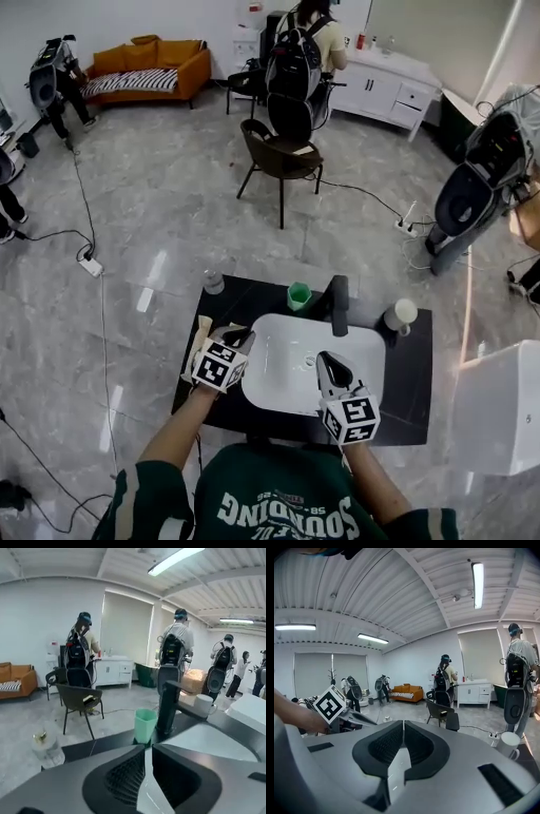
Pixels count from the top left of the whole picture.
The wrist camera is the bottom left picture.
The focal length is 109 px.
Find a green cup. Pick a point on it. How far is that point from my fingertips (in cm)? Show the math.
Where the fingertips would meet: pixel (153, 743), depth ≈ 11.0 cm
Green cup: pixel (144, 726), depth ≈ 28.6 cm
Forward = object depth - fingertip depth = 28.6 - 11.0 = 17.6 cm
Right of the fingertips ≈ -1.1 cm
Down from the fingertips ≈ 3.6 cm
Distance = sqrt(forward^2 + right^2 + down^2) = sqrt(17.6^2 + (-1.1)^2 + 3.6^2) = 18.0 cm
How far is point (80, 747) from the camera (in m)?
0.27
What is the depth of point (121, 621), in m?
2.64
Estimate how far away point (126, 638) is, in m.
2.92
